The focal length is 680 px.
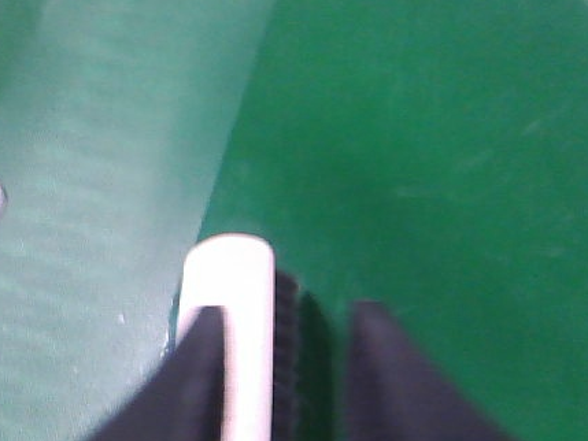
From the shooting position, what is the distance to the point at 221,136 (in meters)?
0.37

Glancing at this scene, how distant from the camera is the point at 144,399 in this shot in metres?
0.09

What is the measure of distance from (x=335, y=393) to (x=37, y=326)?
0.486 feet

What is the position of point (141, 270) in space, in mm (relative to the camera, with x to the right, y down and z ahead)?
(-75, 25, 336)

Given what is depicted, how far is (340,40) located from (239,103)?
0.07 meters

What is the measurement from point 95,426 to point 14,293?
86 millimetres

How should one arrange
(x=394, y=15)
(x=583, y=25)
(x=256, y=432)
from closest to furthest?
1. (x=256, y=432)
2. (x=583, y=25)
3. (x=394, y=15)

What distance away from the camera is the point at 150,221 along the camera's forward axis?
351 millimetres

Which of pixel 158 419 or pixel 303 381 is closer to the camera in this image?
pixel 158 419

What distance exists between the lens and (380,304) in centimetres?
30.6

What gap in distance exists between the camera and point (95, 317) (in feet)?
1.08

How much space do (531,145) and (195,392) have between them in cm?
28.4

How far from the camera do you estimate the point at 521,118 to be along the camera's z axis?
1.131 ft

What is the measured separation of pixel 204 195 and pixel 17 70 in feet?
0.56

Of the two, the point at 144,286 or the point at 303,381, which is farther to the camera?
the point at 144,286

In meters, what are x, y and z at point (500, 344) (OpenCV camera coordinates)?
(0.086, 0.051, 0.288)

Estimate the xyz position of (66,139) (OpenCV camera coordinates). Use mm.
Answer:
(-131, -47, 390)

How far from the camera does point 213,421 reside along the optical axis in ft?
0.34

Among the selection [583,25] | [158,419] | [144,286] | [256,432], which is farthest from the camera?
[583,25]

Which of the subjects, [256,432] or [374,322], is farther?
[374,322]

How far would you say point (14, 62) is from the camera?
0.43 metres

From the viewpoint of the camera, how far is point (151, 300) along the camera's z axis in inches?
12.87

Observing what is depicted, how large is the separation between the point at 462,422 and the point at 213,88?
331 mm
